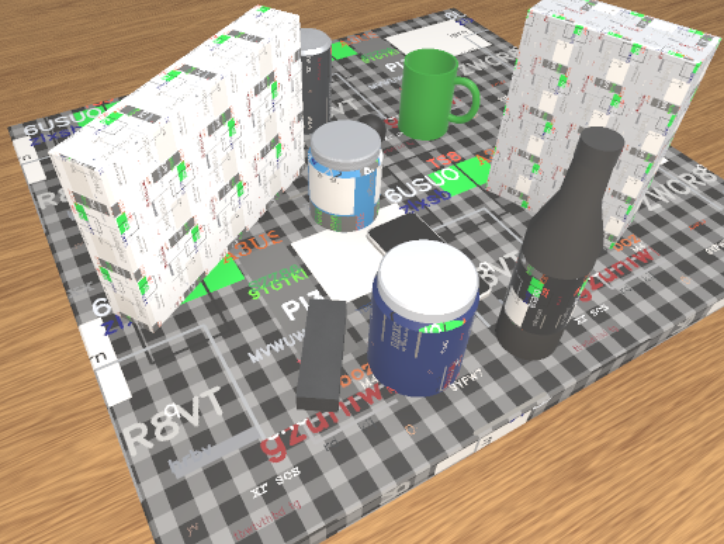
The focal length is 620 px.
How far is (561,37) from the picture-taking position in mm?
589

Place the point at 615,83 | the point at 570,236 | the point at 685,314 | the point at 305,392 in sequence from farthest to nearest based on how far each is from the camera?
the point at 685,314, the point at 615,83, the point at 305,392, the point at 570,236

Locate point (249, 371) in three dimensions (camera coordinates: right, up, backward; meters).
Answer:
(-0.105, -0.093, -0.568)

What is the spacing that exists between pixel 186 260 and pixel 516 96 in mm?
383

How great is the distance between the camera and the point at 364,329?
1.991 feet

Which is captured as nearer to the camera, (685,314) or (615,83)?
(615,83)

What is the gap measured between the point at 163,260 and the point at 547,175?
421 millimetres

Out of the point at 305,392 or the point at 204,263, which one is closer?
the point at 305,392

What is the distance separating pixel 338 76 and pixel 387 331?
1.805 feet

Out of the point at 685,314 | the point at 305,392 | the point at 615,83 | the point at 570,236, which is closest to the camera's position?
the point at 570,236

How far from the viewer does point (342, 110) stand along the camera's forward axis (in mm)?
866

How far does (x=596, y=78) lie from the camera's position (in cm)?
59.2

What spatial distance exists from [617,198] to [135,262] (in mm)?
485

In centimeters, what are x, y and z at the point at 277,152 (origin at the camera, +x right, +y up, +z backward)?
(-9.6, 13.5, -69.0)

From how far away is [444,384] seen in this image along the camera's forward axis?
549 millimetres

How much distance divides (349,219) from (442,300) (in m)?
0.227

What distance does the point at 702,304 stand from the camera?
25.48 inches

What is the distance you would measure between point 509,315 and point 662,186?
1.133ft

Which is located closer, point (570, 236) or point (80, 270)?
point (570, 236)

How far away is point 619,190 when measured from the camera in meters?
0.647

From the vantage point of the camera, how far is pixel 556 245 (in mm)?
487

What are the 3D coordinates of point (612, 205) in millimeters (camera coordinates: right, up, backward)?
(264, 70, -662)

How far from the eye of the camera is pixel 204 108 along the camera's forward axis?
53.6 centimetres
